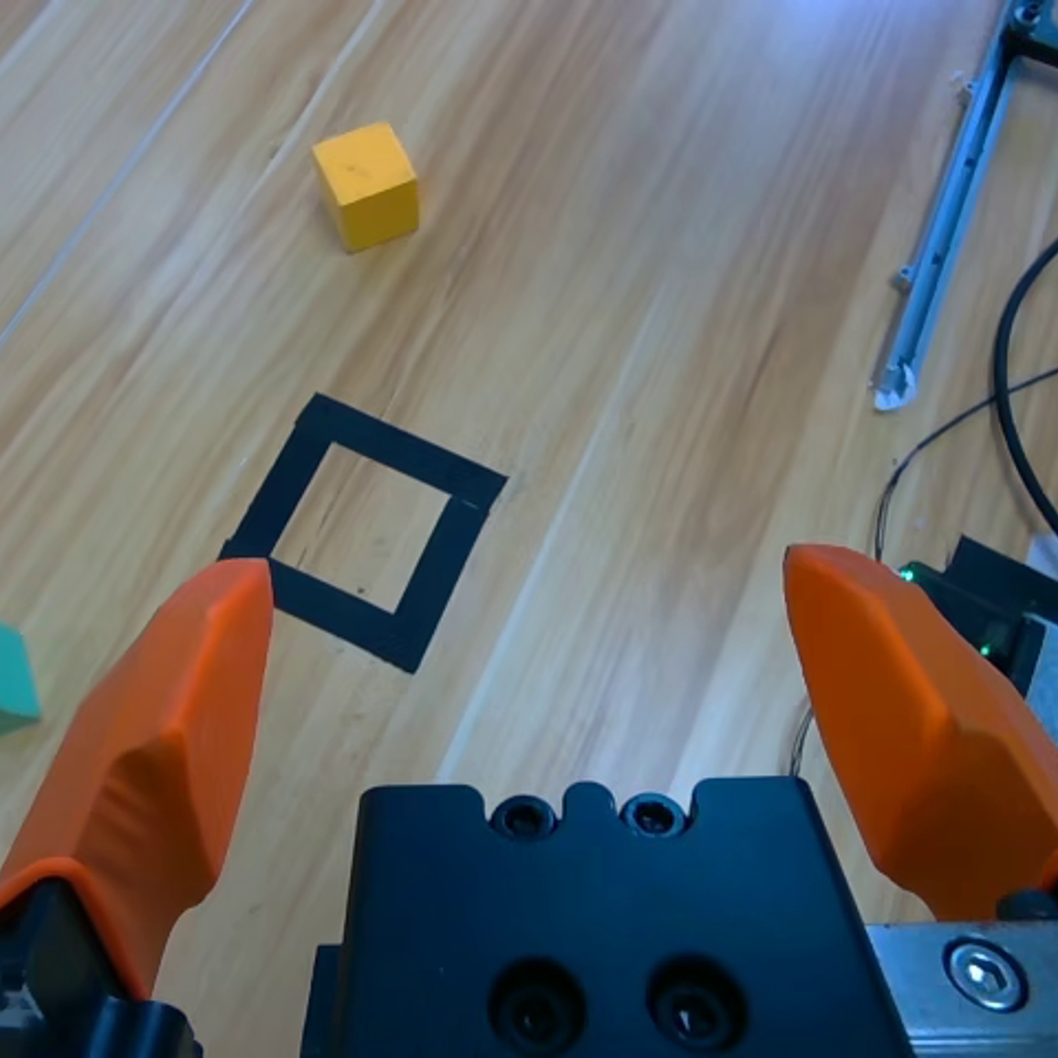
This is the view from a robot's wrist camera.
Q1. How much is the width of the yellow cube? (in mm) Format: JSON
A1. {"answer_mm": 43}

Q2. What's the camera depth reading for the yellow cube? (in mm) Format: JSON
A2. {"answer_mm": 411}

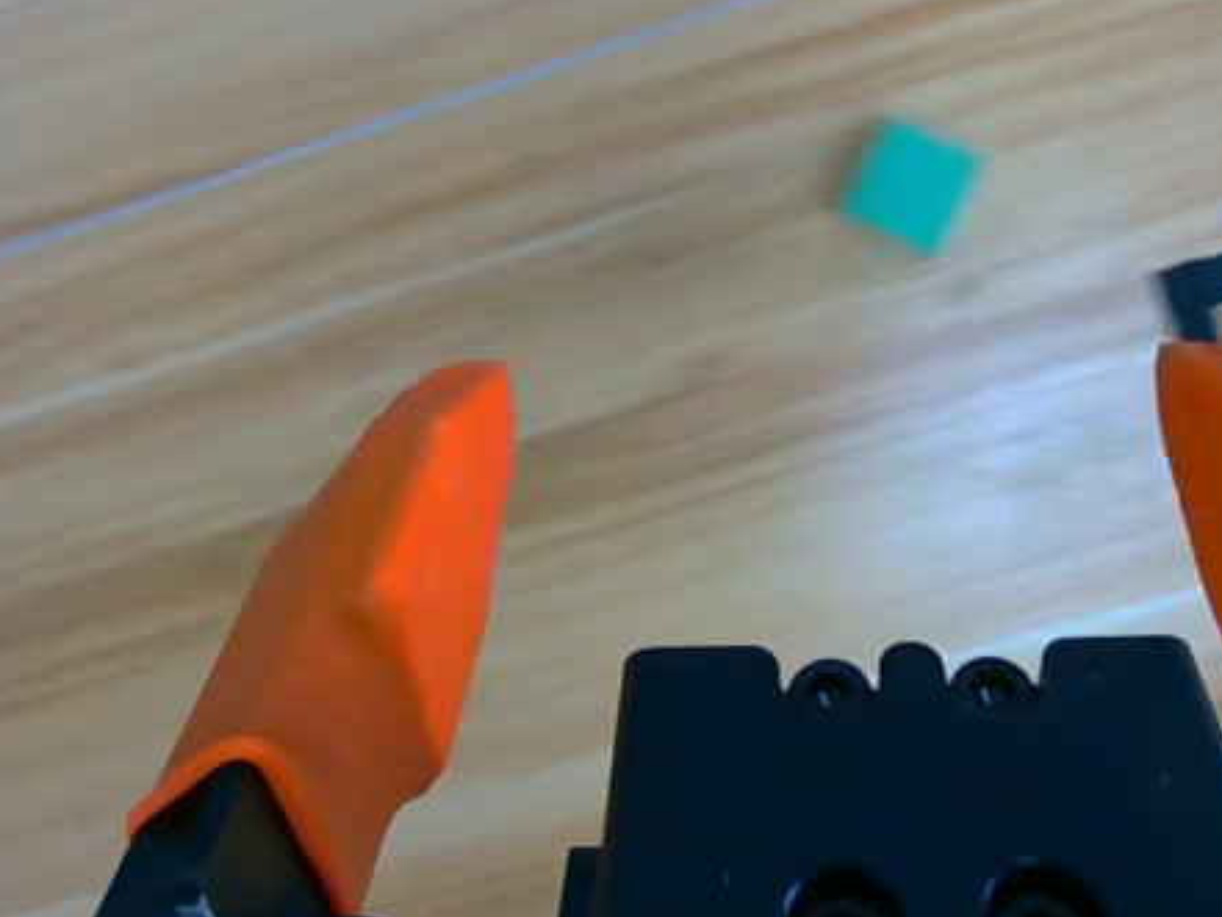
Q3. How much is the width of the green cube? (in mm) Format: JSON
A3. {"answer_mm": 40}

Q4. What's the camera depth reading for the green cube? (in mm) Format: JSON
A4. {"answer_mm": 400}

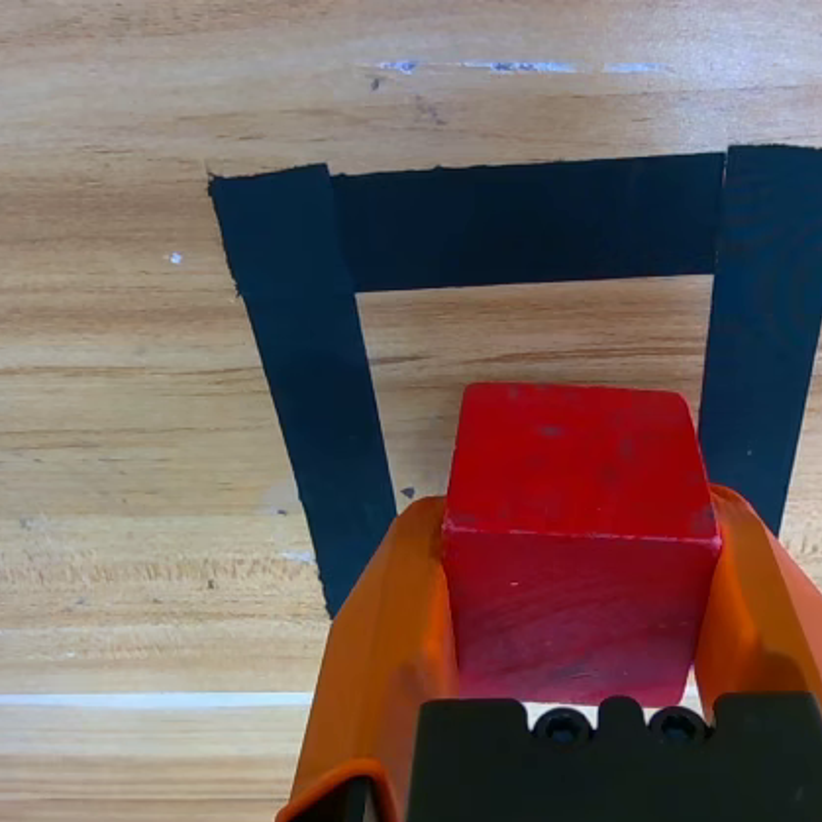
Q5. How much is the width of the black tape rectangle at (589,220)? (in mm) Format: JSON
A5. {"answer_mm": 19}

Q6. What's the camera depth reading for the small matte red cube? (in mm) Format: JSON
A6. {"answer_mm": 115}

